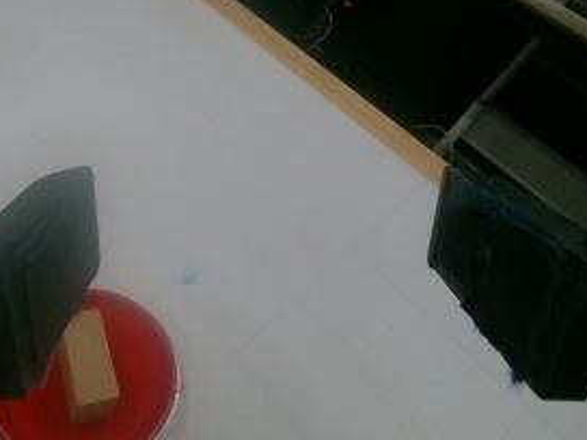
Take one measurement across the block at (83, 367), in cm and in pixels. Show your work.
True span ≈ 1.6 cm
Endpoints: (65, 370), (111, 363)
Apparent span = √((111 − 65)² + (370 − 363)²) = 47 px
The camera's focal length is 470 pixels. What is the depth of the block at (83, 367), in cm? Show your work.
Distance = focal length × true span / apparent span = 470 × 1.6 / 47 = 16.0 cm
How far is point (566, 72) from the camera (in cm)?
135.9
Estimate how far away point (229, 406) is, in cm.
21.2
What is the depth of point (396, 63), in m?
1.75
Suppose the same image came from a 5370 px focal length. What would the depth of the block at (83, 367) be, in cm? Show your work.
Distance = focal length × true span / apparent span = 5370 × 1.6 / 47 = 182.8 cm
